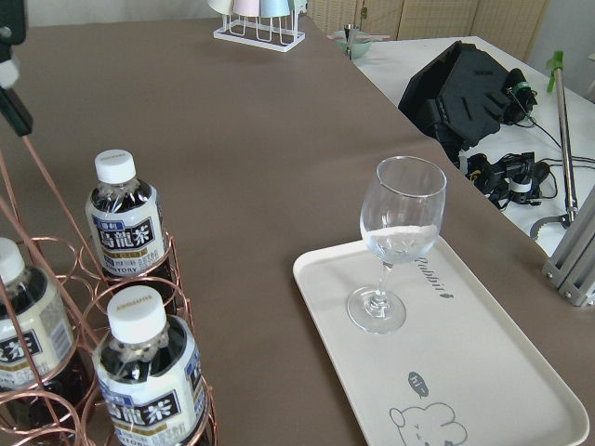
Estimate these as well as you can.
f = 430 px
Input: Is the point at 403,19 or is the point at 3,245 the farther one from the camera?
Output: The point at 403,19, by depth.
Input: Let me know the depth of the point at 468,394. Roughly is fine.
Output: About 44 centimeters.
Input: Not the pixel distance, the real one: how far is the point at 222,215 from the point at 470,48? Roughly is fine.
Output: ~69 centimeters
Input: Measure how much further back the point at 222,215 is relative to the point at 40,412. Roughly is fine.
Output: It's 29 centimeters deeper.
Input: Does the point at 453,283 fall at a range of less than 30 centimeters from the camera? Return a boolean.
Output: False
Input: quick q: the point at 470,48 under 63 centimeters from the cam? Return a boolean.
Output: False
